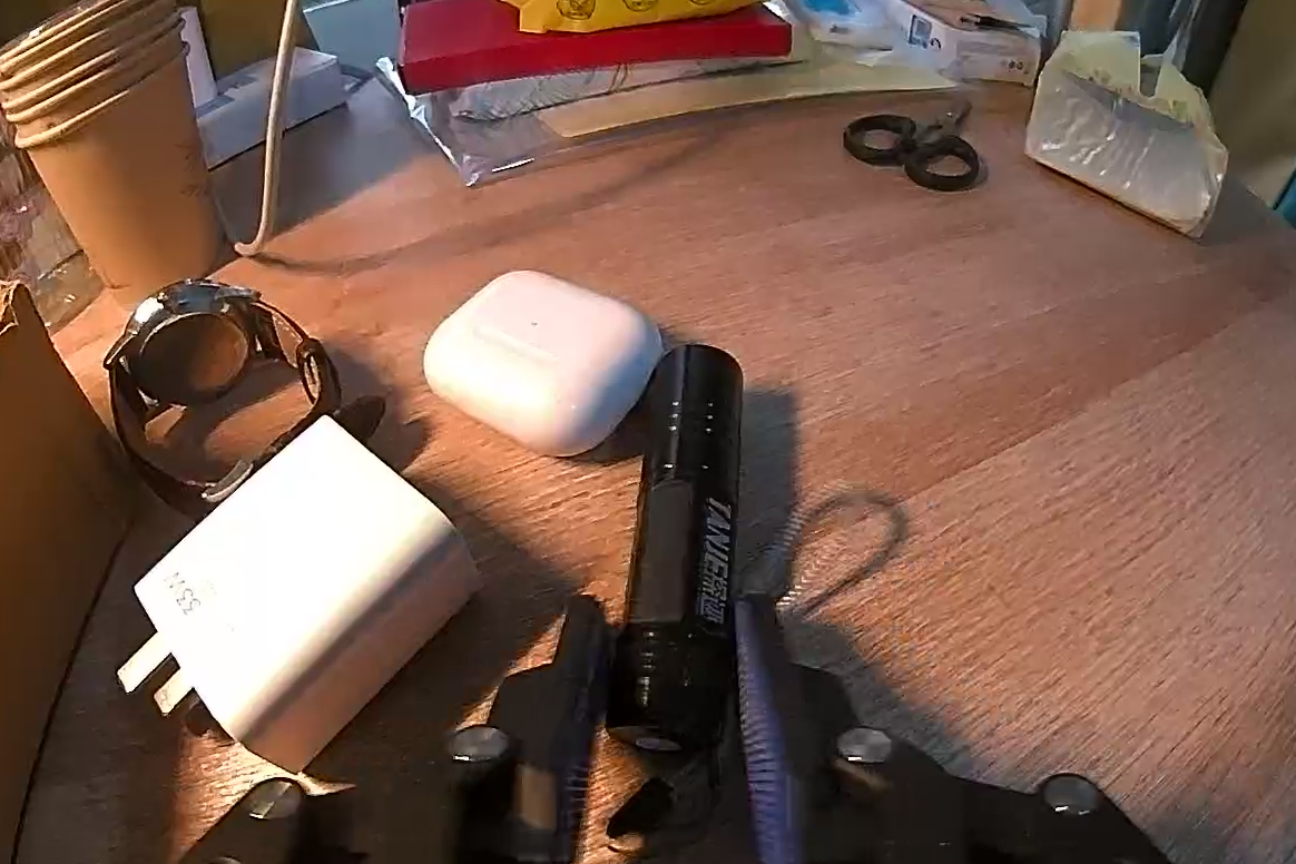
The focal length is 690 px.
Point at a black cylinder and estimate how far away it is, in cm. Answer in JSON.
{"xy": [674, 648], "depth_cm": 11.0}
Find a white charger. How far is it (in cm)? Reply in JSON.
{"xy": [315, 582], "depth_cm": 10.4}
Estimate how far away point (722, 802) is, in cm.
10.8
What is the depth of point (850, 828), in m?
0.069
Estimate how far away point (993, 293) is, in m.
0.201
